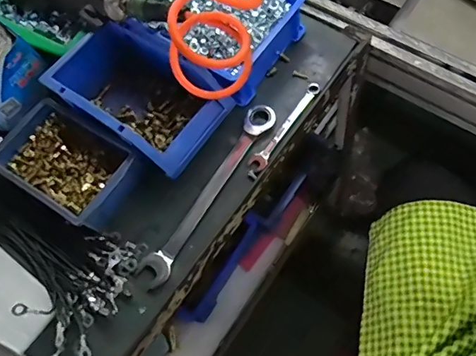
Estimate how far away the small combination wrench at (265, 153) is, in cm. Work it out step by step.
Edges: (317, 83), (248, 174)
Physical span parallel to the image plane: about 13.3 cm
Apparent span = sqrt((317 - 248)^2 + (174 - 83)^2) = 114 px
Focal length: about 440 px
Distance = focal length * physical span / apparent span = 440 * 13.3 / 114 = 51.3 cm
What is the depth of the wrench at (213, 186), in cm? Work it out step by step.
Edges: (274, 111), (147, 289)
Physical span parallel to the image plane: about 24.1 cm
Apparent span = sqrt((274 - 147)^2 + (289 - 111)^2) = 219 px
Distance = focal length * physical span / apparent span = 440 * 24.1 / 219 = 48.4 cm
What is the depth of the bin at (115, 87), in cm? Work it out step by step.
Edges: (75, 44), (207, 141)
Physical span parallel to the image plane: about 18.9 cm
Apparent span = sqrt((207 - 75)^2 + (141 - 44)^2) = 164 px
Distance = focal length * physical span / apparent span = 440 * 18.9 / 164 = 50.7 cm
